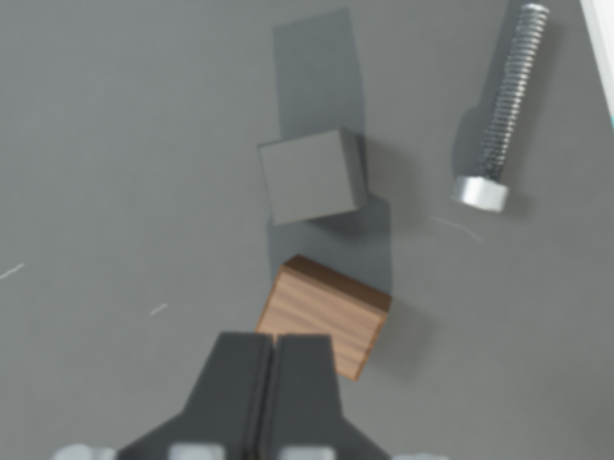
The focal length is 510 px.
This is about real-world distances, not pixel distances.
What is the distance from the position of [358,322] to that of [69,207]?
0.117 meters

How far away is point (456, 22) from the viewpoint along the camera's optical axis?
154 millimetres

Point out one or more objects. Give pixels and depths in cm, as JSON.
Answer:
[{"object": "bolt", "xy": [503, 114], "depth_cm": 14.5}, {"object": "block", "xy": [326, 309], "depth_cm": 15.1}]

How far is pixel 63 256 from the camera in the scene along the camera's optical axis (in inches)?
7.72

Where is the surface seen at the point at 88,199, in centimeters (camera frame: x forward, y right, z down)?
(19.1, -7.9, -1.1)

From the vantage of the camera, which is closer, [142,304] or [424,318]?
[424,318]

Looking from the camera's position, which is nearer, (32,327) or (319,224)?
(319,224)

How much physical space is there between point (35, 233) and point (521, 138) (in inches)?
6.92

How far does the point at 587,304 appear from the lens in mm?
155

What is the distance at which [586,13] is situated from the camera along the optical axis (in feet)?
0.473

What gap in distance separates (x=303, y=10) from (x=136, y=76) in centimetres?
6.3

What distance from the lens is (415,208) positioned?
0.537ft

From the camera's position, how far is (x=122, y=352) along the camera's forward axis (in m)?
0.195

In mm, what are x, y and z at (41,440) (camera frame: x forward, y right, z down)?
(209, -106, 84)

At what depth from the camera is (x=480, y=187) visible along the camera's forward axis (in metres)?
0.144

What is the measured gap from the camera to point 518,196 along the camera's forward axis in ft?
0.511

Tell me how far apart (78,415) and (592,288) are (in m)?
0.191
